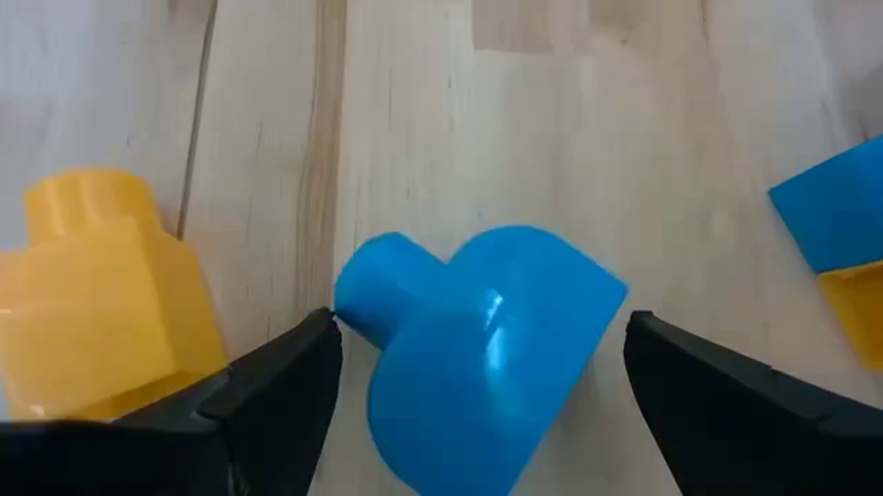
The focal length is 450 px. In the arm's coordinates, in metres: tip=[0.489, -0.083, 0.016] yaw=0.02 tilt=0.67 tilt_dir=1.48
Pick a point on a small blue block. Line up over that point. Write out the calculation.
Small blue block: at (475, 338)
Going straight down, the gripper lands at: (486, 330)
Gap right in the image ≈ -0.006 m
Gap up in the image ≈ -0.004 m
Image right, in the arm's axes = (cos(yaw), sin(yaw)) = (cos(0.02), sin(0.02)) = (1.000, 0.020)
Image up, in the arm's axes = (-sin(yaw), cos(yaw)) = (-0.020, 1.000)
Move = gap right × image right + gap up × image up = -0.006 × (1.000, 0.020) + (-0.004) × (-0.020, 1.000) = (-0.006, -0.004) m
Target = tip + move = (0.489, -0.083) + (-0.006, -0.004) = (0.483, -0.087) m
Length of the move = √((-0.006)² + (-0.004)²) = 0.007 m
Already lined up (within 0.02 m)? 0.007 < 0.02, so yes
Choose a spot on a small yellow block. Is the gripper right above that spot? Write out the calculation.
Small yellow block: at (95, 298)
Going straight down, the gripper lands at: (486, 330)
Gap right in the image ≈ -0.084 m
Gap up in the image ≈ 0.004 m
Image right, in the arm's axes = (cos(yaw), sin(yaw)) = (cos(0.02), sin(0.02)) = (1.000, 0.020)
Image up, in the arm's axes = (-sin(yaw), cos(yaw)) = (-0.020, 1.000)
Move = gap right × image right + gap up × image up = -0.084 × (1.000, 0.020) + 0.004 × (-0.020, 1.000) = (-0.084, 0.002) m
Target = tip + move = (0.489, -0.083) + (-0.084, 0.002) = (0.405, -0.081) m
Length of the move = √((-0.084)² + 0.002²) = 0.084 m
Lined up (within 0.02 m)? 0.084 ≥ 0.02, so no
